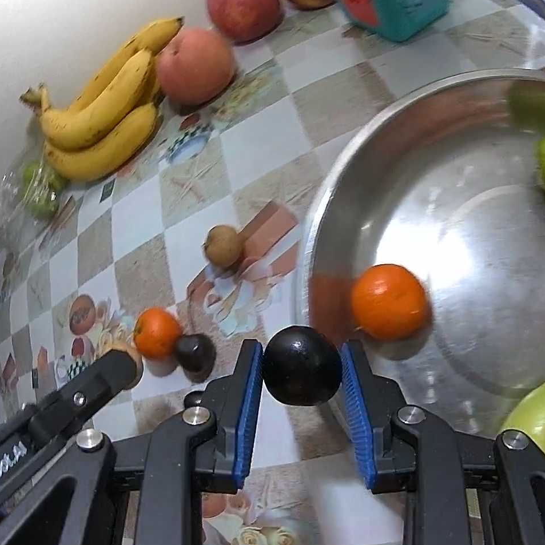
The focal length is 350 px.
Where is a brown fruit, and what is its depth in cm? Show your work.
Location: (225, 245)
Opposite edges: (217, 266), (230, 226)
Size in pixels = √((230 - 217)² + (266 - 226)²) = 42 px
Real size ≈ 2.6 cm
Distance = focal length · real size / size in pixels = 350 · 2.6 / 42 = 21.7 cm
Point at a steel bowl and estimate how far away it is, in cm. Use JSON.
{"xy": [434, 190], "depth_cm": 18.3}
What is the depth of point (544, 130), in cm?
15.7
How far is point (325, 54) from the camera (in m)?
0.25
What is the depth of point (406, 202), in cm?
18.8
